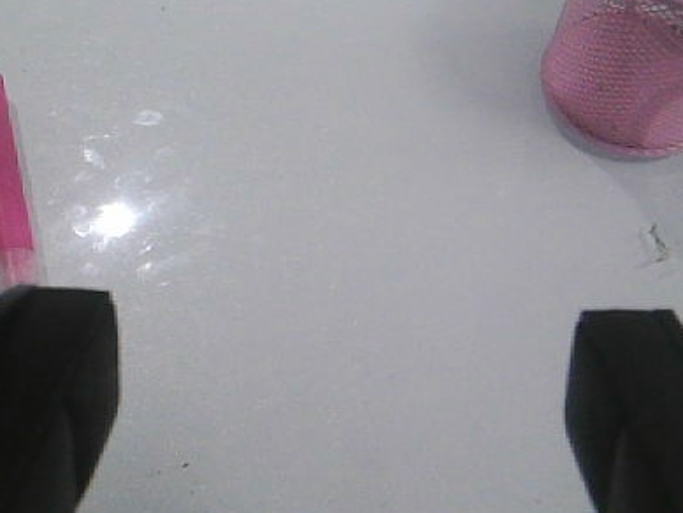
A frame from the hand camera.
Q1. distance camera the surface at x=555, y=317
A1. 34.1 centimetres.

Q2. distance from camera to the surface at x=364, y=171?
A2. 37.0 centimetres.

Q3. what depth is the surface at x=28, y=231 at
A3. 34.6 centimetres.

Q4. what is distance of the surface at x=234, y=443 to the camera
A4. 32.0 centimetres.

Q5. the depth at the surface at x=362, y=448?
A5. 31.9 centimetres.

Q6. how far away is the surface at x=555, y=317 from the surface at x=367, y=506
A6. 10.2 centimetres.

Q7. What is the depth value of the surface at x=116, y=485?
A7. 31.3 centimetres.

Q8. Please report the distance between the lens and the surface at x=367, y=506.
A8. 31.0 centimetres.

